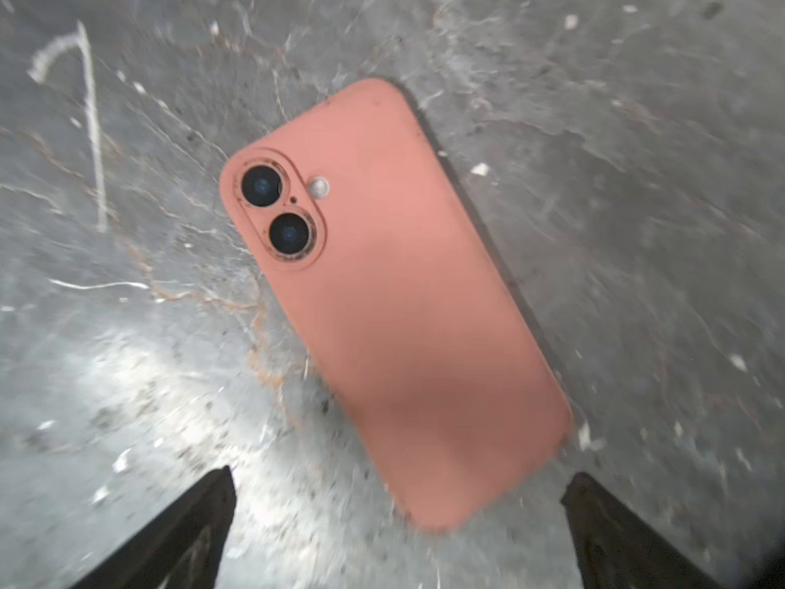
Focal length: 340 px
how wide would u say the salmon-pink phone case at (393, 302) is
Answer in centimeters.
7.8 centimetres.

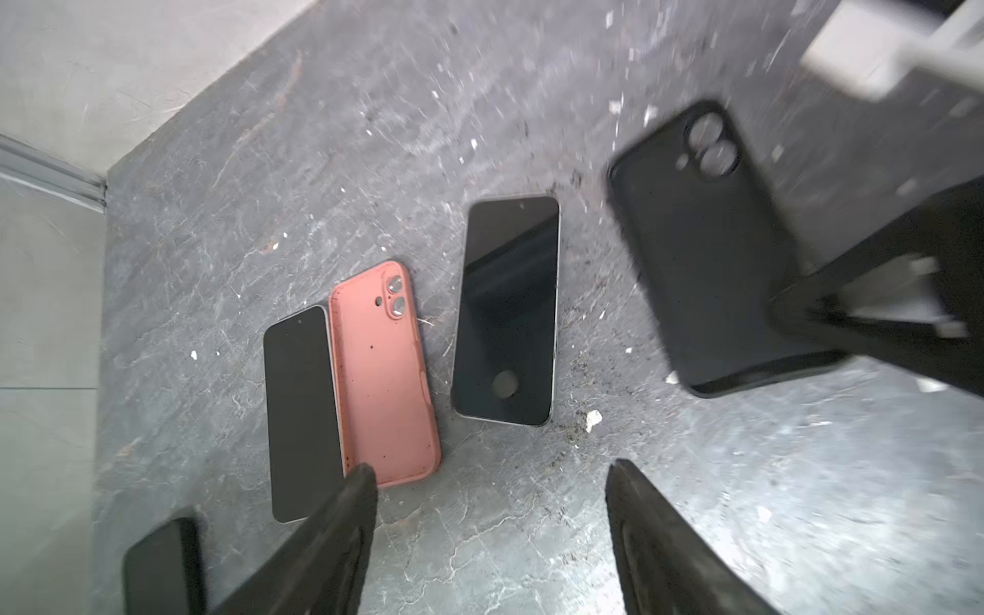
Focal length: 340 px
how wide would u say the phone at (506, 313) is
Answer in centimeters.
7.0 centimetres.

